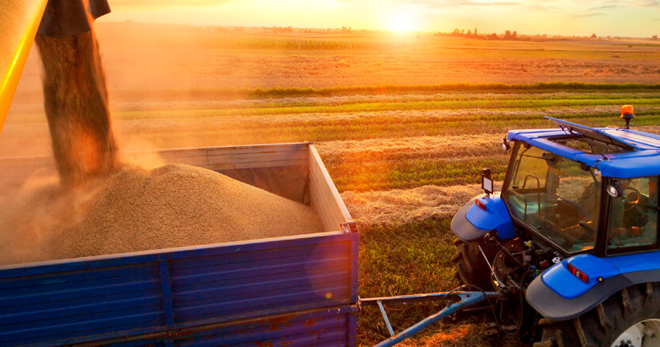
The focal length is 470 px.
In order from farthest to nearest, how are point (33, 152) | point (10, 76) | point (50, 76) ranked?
point (33, 152) → point (50, 76) → point (10, 76)

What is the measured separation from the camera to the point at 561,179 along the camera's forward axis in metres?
4.08

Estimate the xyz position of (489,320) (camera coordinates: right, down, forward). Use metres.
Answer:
(1.64, 1.50, 4.70)

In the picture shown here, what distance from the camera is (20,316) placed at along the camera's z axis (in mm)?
3047

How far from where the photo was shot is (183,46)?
168ft

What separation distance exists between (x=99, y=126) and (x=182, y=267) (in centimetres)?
260

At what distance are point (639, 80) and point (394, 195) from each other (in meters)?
31.6

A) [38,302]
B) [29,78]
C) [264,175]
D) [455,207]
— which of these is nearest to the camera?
[38,302]

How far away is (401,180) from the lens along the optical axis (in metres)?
9.38

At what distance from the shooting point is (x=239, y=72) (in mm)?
30615

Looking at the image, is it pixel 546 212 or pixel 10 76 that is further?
pixel 546 212

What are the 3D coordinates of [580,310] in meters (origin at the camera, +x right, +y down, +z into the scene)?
(1.78, 0.97, 3.19)

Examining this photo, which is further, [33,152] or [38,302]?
[33,152]

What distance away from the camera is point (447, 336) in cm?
466

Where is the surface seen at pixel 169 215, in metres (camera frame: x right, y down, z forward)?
(-1.38, 0.36, 4.24)

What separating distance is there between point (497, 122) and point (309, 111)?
6.55 metres

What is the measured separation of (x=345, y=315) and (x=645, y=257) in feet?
7.87

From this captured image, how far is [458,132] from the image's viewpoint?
1366 cm

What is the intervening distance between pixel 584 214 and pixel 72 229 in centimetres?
430

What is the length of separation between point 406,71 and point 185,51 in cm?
2522

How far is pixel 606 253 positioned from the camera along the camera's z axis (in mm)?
3422

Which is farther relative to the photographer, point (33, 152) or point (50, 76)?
point (33, 152)

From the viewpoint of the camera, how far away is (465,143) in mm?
12074
